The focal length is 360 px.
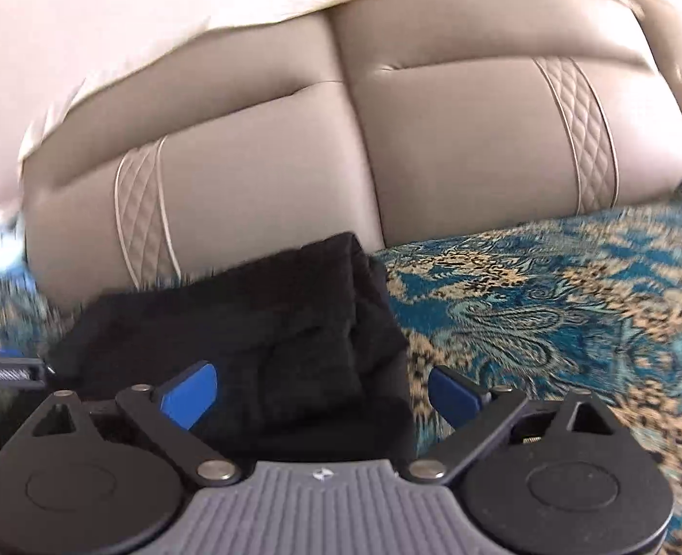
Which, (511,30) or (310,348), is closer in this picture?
(310,348)

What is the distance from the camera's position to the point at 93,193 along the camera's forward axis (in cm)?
50.7

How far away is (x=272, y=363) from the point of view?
0.180 metres

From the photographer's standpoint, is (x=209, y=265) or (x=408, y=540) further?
(x=209, y=265)

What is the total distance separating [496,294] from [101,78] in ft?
2.413

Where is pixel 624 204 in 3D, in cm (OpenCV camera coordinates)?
(43.3, -11.0, 41.9)

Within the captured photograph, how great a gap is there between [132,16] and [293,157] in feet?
1.783

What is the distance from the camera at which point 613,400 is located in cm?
12.7

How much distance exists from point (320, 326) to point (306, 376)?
3.4 centimetres

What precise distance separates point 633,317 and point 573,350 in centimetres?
5.7

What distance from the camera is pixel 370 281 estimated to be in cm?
24.4

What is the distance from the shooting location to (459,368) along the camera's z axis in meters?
0.184

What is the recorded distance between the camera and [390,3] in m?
0.456

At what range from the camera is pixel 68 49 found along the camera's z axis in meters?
0.559

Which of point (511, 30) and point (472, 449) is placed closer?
point (472, 449)

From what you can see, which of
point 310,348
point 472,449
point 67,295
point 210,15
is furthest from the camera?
point 67,295

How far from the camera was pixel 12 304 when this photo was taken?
46.8cm

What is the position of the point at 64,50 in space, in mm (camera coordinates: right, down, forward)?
(-673, -566, 561)

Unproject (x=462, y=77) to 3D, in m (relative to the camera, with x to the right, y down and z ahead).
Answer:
(0.178, -0.286, 0.446)

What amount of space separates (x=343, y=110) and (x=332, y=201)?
5.57 inches

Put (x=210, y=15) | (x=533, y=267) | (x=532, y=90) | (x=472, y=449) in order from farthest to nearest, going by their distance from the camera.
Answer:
(x=210, y=15) → (x=532, y=90) → (x=533, y=267) → (x=472, y=449)

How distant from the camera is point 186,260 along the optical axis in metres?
0.493

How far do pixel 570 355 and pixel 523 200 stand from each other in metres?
0.341
